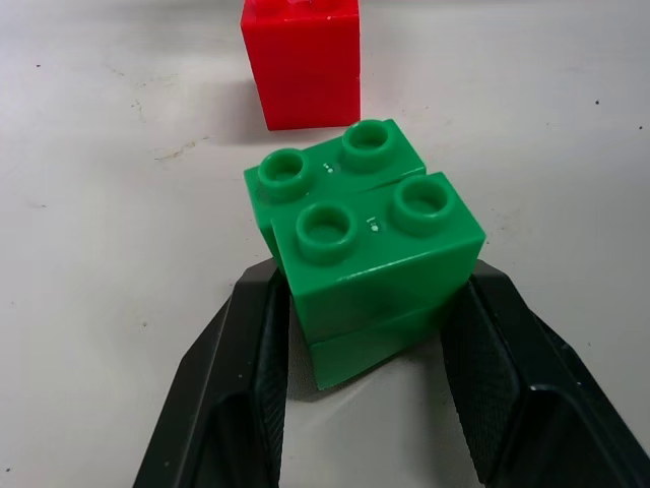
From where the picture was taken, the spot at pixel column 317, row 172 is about 82 mm away.
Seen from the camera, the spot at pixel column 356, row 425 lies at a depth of 86 mm.
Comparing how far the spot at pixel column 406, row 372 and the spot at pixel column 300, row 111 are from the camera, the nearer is the spot at pixel column 406, row 372.
